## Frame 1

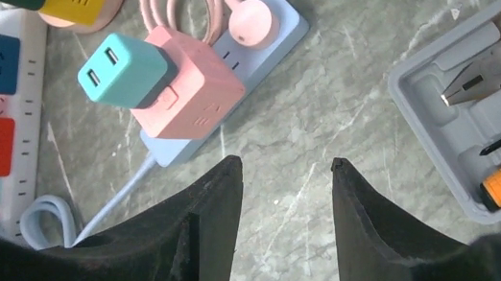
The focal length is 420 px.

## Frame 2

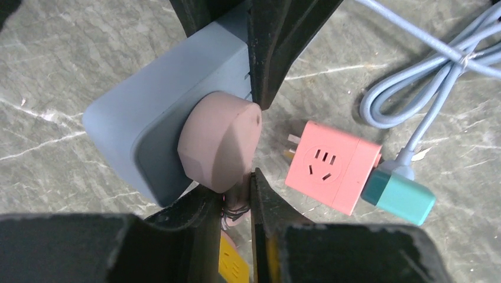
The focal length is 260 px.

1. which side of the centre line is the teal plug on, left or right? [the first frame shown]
left
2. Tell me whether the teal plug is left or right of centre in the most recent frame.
right
